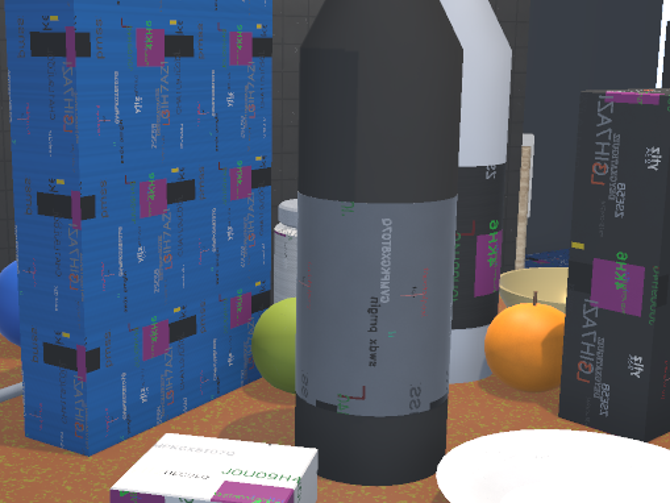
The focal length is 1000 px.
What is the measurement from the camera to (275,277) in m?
0.787

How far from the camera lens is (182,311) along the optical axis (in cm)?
62.9

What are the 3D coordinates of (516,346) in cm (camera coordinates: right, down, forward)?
(12.1, 6.4, 67.3)

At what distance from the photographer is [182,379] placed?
0.637 meters

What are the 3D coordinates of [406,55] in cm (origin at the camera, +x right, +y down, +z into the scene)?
(3.5, -9.7, 49.9)

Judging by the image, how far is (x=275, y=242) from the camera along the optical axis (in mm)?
783

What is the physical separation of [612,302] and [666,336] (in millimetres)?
37

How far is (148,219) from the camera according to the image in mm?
591

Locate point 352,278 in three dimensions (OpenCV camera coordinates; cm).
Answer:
(0.9, 1.4, 52.3)

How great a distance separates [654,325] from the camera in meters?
0.596

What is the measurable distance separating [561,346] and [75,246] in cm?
32.6

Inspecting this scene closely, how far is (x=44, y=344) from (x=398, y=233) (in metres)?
0.219

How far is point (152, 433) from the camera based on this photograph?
1.998ft

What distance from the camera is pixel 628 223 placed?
1.966ft

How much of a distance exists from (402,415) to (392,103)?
0.545 feet

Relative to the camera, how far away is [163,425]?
62.2cm

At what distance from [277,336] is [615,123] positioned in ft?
0.820

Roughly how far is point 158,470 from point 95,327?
112mm
